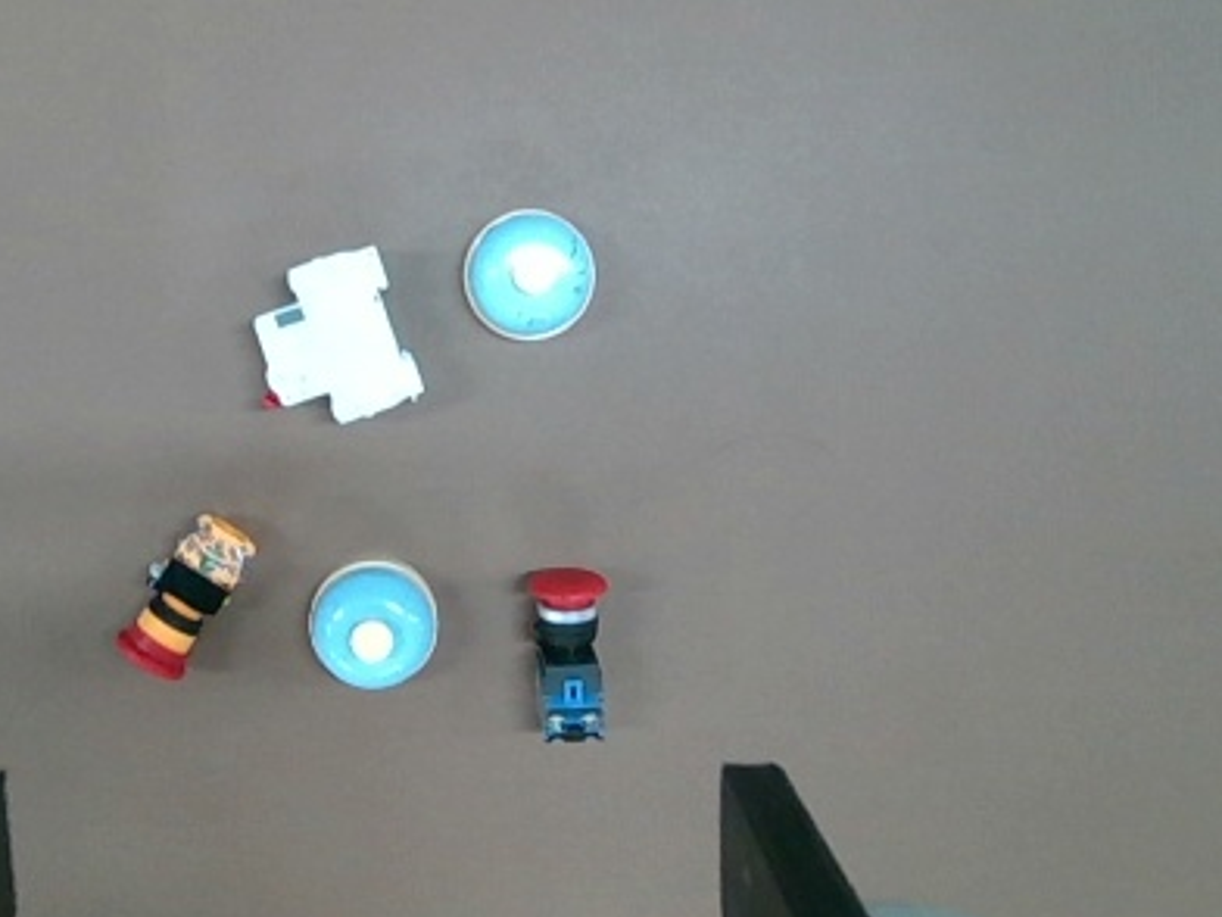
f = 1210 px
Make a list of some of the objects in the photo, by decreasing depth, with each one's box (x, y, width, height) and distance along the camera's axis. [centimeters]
1. toy figurine: [527, 568, 81, 174]; 57.8 cm
2. toy figurine: [115, 515, 141, 165]; 57.8 cm
3. blue round lid: [312, 561, 128, 128]; 57.1 cm
4. white toy: [253, 246, 171, 178]; 57.0 cm
5. blue round lid: [464, 209, 131, 131]; 56.6 cm

